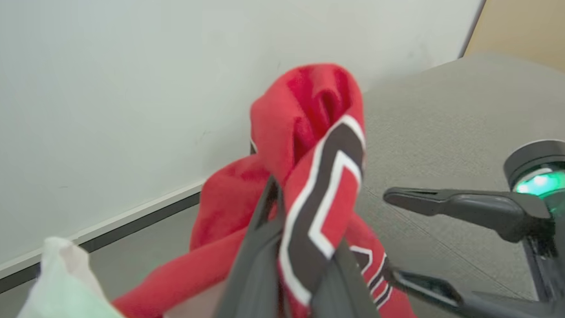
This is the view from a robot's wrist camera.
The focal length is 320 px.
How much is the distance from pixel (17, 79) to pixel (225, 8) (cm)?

around 38.2 centimeters

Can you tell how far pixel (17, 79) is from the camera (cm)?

around 47.0 centimeters

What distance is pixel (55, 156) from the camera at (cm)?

around 56.1 centimeters

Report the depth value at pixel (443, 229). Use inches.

around 17.4 inches

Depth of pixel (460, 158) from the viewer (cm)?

around 53.7 centimeters

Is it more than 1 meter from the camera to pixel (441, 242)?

no

